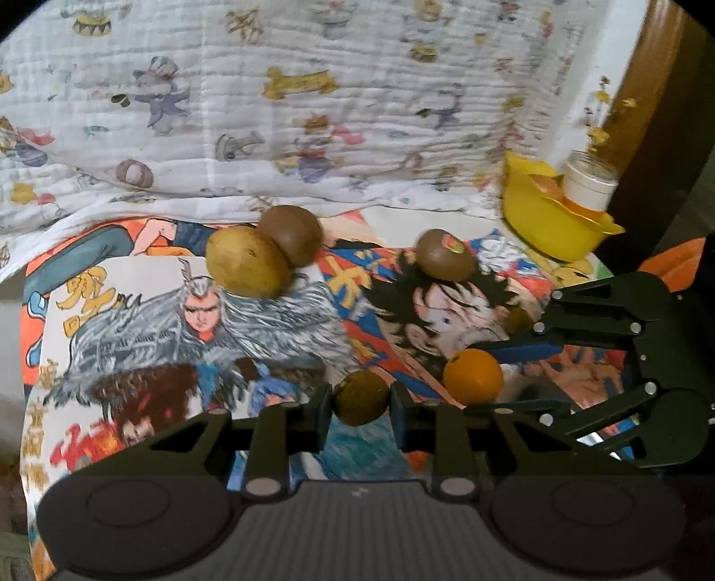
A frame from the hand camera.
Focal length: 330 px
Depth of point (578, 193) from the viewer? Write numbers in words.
Fifteen inches
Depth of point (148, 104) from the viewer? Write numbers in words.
Eight inches
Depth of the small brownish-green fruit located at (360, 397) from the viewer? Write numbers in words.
Six inches
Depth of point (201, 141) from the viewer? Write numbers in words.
Ten inches
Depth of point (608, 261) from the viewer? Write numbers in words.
Twenty-four inches
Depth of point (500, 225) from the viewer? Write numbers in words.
Nineteen inches
